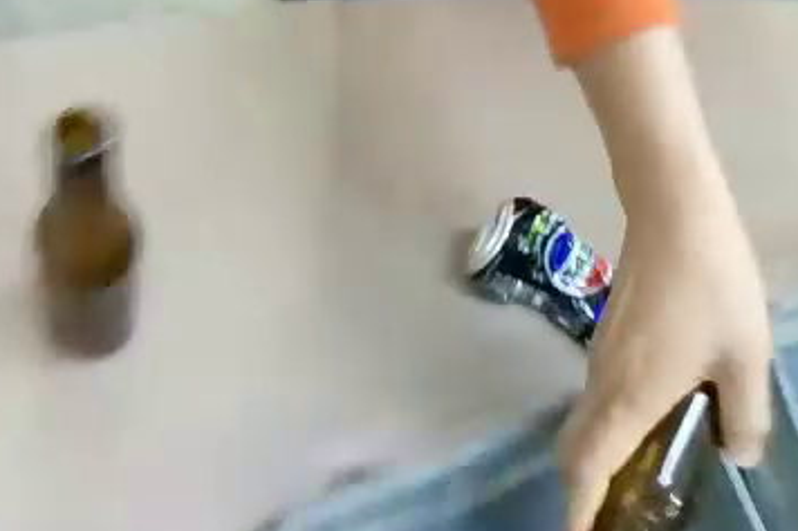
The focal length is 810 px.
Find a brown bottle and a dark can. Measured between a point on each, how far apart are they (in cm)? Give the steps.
Brown bottle: at (86, 231), depth ≈ 31.2 cm
Dark can: at (527, 256), depth ≈ 52.3 cm
Gap across the image ≈ 19.5 cm
Depth gap = 52.3 − 31.2 = 21.1 cm
Distance = √(gap across the image² + depth gap²) = √(19.5² + 21.1²) = 28.7 cm
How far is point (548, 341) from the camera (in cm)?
55.9
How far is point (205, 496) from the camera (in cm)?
42.8
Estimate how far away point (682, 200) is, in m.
0.351
